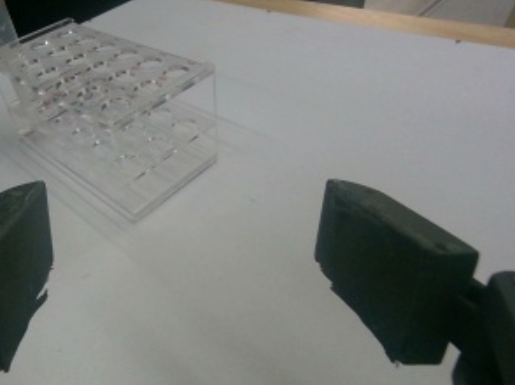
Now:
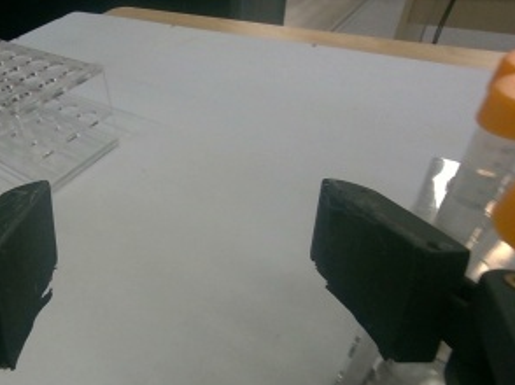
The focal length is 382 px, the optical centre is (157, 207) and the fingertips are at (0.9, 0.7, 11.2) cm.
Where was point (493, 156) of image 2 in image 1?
out of view
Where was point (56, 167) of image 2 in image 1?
[146, 188]
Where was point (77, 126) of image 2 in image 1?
[173, 139]
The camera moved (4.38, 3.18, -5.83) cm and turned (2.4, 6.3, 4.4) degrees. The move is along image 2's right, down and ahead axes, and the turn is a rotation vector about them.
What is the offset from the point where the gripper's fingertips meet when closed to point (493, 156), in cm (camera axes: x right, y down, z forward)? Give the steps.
Match in image 1: out of view, so can't triangulate
Depth by eye ≈ 11.6 cm
Right of the camera = (x - centre x) × depth / focal length = (493 - 157) × 11.6 / 382 = 10.2 cm
Down from the camera = (y - centre y) × depth / focal length = (156 - 207) × 11.6 / 382 = -1.5 cm
Offset = (right, down, depth) - fingertips = (10.2, -1.5, 11.6) - (0.9, 0.7, 11.2) = (9.3, -2.2, 0.4) cm
Is that point where the fingertips would close? no
